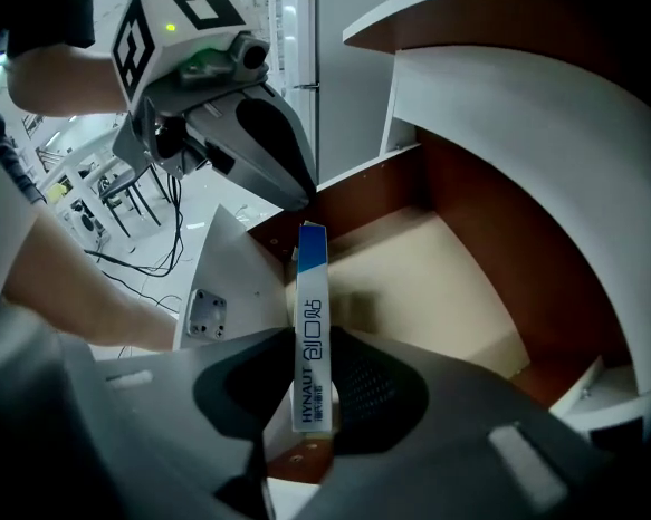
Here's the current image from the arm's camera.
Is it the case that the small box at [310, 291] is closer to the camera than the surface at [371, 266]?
Yes
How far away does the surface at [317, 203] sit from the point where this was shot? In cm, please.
The surface at [317, 203] sits about 22.3cm away.
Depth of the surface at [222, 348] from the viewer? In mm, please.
Close to 59mm.
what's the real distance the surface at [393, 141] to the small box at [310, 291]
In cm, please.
21.5cm or so.
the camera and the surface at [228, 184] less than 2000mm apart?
Yes
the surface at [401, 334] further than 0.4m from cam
No
